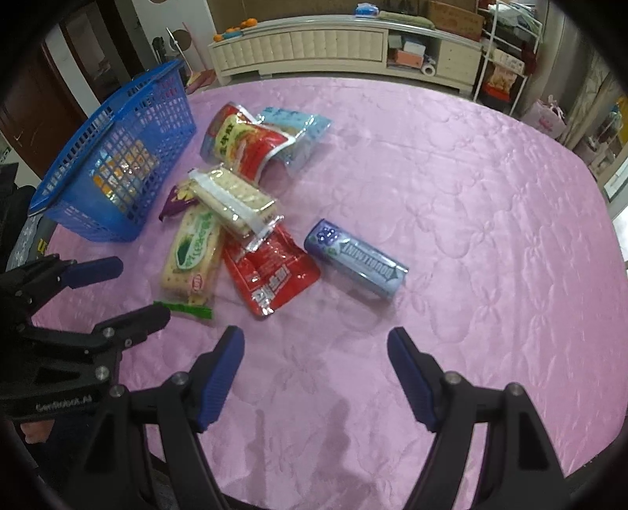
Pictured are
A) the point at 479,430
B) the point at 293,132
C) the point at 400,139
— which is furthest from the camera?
the point at 400,139

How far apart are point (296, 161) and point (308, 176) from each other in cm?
2.0

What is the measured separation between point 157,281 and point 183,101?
254 millimetres

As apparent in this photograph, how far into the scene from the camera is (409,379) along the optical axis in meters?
0.083

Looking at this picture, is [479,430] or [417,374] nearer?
[417,374]

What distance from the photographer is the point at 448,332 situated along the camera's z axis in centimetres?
16.0

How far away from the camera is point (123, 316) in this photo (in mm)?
93

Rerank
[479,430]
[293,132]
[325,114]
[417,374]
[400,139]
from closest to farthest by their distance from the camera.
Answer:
[417,374] → [479,430] → [293,132] → [400,139] → [325,114]

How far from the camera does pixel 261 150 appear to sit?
20.1cm

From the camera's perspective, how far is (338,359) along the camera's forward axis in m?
0.161

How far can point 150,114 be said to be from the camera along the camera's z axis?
185mm

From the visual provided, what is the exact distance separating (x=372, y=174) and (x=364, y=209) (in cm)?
4.7

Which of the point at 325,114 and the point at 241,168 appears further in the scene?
the point at 325,114

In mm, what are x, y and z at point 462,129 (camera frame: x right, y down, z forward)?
(208, -194, 253)

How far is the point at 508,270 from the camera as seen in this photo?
0.563ft

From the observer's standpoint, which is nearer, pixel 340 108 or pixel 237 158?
pixel 237 158

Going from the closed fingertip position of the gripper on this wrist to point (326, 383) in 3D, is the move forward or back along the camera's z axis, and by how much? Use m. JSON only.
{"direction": "forward", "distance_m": 0.025}

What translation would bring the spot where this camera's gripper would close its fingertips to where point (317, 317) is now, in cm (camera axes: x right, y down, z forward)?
(0.1, 0.1, 4.5)

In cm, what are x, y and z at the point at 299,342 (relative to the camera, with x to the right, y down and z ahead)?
(-1.1, 5.5, 16.8)

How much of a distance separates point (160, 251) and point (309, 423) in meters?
0.213

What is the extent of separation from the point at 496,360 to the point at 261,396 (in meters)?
0.189

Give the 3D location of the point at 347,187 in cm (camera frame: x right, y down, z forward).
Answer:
(3.1, -7.6, 22.1)

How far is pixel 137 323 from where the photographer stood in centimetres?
10.1

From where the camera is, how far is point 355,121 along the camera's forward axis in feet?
0.871

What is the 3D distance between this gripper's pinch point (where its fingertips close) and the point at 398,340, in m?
0.048

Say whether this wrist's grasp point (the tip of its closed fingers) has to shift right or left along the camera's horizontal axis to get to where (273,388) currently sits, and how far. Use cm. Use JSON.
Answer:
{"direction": "left", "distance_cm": 3.1}

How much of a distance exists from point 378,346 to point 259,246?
11.8 centimetres
